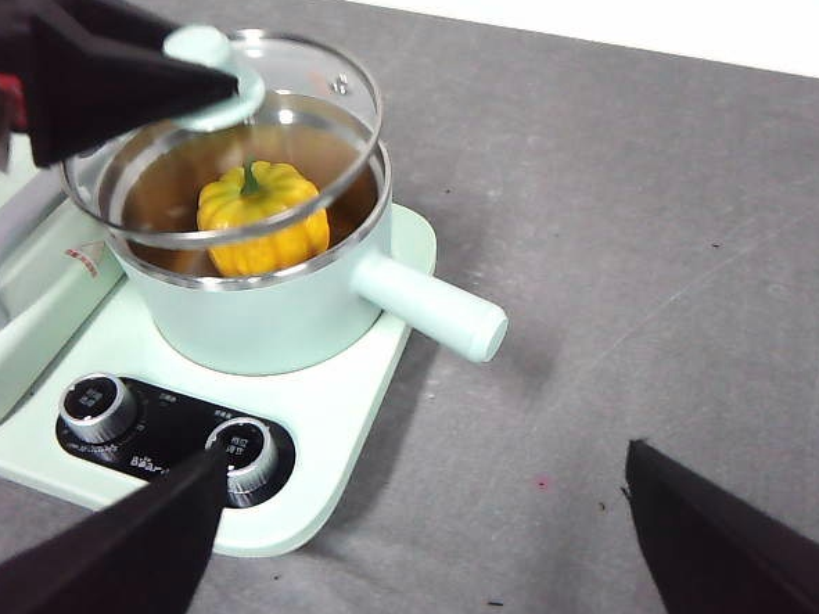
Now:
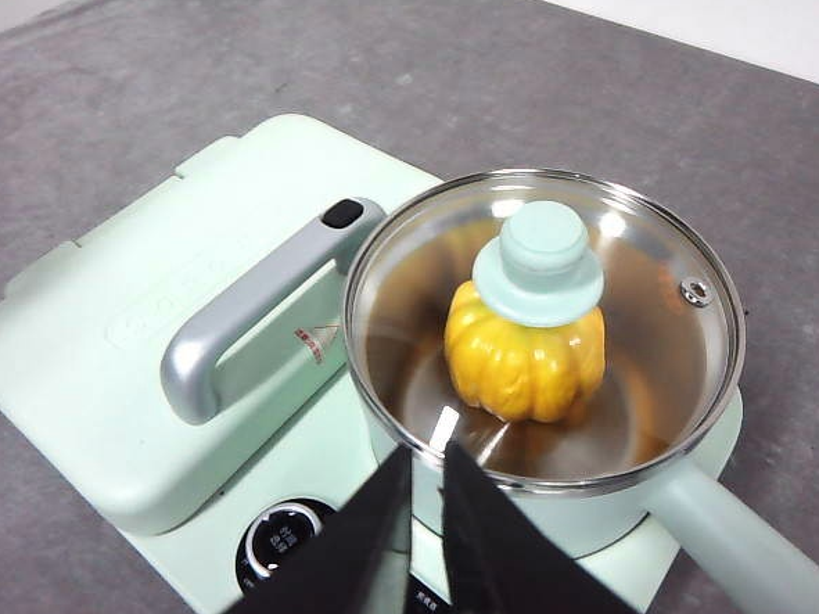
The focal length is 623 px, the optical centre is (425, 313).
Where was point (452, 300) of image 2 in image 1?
[199, 198]
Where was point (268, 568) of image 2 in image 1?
[84, 420]
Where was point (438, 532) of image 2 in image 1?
[223, 368]
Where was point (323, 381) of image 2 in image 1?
[105, 293]
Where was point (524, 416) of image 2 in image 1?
hidden
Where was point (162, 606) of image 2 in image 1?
[2, 516]
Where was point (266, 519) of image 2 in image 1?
[72, 388]
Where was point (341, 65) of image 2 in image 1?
hidden
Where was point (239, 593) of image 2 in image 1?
[63, 454]
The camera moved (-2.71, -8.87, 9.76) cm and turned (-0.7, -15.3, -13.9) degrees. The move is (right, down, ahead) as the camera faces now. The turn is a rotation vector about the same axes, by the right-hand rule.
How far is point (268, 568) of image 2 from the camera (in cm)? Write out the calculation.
Match in image 1: (84, 420)
Lens distortion: small
With the camera's turn undone = (84, 420) rotated by (0.7, 15.3, 13.9) degrees = (263, 344)
Disparity in y = 344 - 568 = -224 px
Pixels from centre = 344 - 313 = 31 px
Depth = (focal length · move down - pixels from centre · move ahead) / disparity = (623 · (-8.87) - 31 · 9.76) / (-224) = (-5526.01 - 302.56) / (-224) = -5828.57 / (-224) = 26.0 cm
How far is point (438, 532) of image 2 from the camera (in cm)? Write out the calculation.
Match in image 1: (223, 368)
Lens distortion: small
With the camera's turn undone = (223, 368) rotated by (0.7, 15.3, 13.9) degrees = (389, 330)
Disparity in y = 330 - 532 = -202 px
Pixels from centre = 330 - 313 = 17 px
Depth = (focal length · move down - pixels from centre · move ahead) / disparity = (623 · (-8.87) - 17 · 9.76) / (-202) = (-5526.01 - 165.92) / (-202) = -5691.93 / (-202) = 28.2 cm
